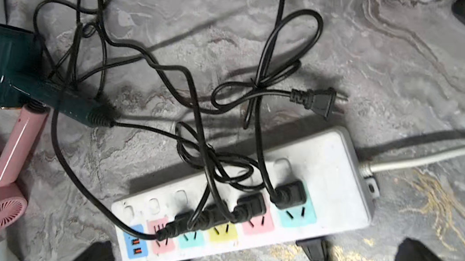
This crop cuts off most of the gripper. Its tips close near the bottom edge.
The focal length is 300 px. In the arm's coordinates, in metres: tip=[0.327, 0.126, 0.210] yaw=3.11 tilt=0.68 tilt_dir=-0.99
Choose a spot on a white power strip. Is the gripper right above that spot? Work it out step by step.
White power strip: pixel (317, 161)
Where the gripper would land: (346, 171)
Gap right in the picture: about -0.024 m
Gap up in the picture: about 0.007 m
Picture right, in the arm's axes = (cos(yaw), sin(yaw)) = (cos(3.11), sin(3.11)) = (-1.000, 0.032)
Picture up, in the arm's axes = (-sin(yaw), cos(yaw)) = (-0.032, -1.000)
Move = gap right * picture right + gap up * picture up = -0.024 * (-1.000, 0.032) + 0.007 * (-0.032, -1.000) = (0.024, -0.008) m
New position = tip + move = (0.327, 0.126) + (0.024, -0.008) = (0.351, 0.118) m
Distance to move = sqrt(0.024^2 + (-0.008)^2) = 0.025 m
Lined up (within 0.02 m)? 0.025 >= 0.02, so no
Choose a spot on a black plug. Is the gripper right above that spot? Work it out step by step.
Black plug: pixel (314, 246)
Where the gripper would land: (346, 171)
Gap right in the picture: about -0.032 m
Gap up in the picture: about -0.066 m
Picture right, in the arm's axes = (cos(yaw), sin(yaw)) = (cos(3.11), sin(3.11)) = (-1.000, 0.032)
Picture up, in the arm's axes = (-sin(yaw), cos(yaw)) = (-0.032, -1.000)
Move = gap right * picture right + gap up * picture up = -0.032 * (-1.000, 0.032) + (-0.066) * (-0.032, -1.000) = (0.034, 0.065) m
New position = tip + move = (0.327, 0.126) + (0.034, 0.065) = (0.361, 0.191) m
Distance to move = sqrt(0.034^2 + 0.065^2) = 0.073 m
Lined up (within 0.02 m)? 0.073 >= 0.02, so no
